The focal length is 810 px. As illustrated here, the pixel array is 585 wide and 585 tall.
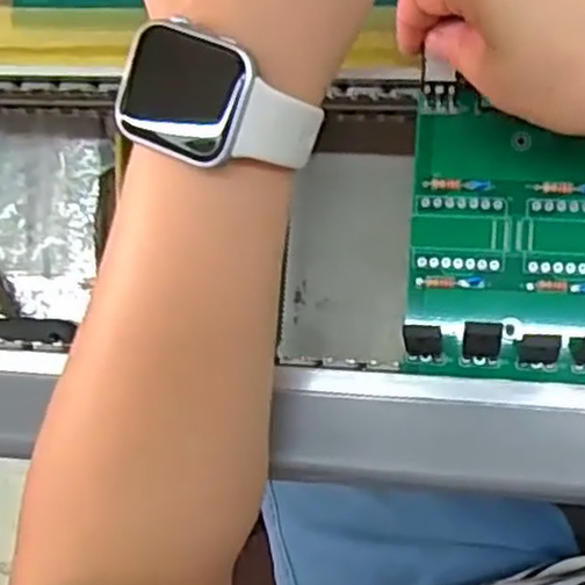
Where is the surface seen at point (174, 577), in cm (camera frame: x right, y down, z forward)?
(-4.3, 10.4, 28.9)

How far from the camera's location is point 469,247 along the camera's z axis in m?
0.344

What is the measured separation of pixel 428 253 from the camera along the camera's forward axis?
13.64 inches

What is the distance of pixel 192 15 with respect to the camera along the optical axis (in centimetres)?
25.2

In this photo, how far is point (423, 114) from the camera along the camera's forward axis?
13.97 inches

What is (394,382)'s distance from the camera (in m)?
0.338

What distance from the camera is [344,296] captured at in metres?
0.458

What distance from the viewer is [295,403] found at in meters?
0.331

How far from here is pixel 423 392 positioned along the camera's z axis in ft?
1.091

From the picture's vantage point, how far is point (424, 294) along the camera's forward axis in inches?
13.50

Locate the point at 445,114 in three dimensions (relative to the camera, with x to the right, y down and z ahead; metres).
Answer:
(0.066, -0.076, 0.352)

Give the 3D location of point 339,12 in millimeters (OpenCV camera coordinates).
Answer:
(15, -86, 258)
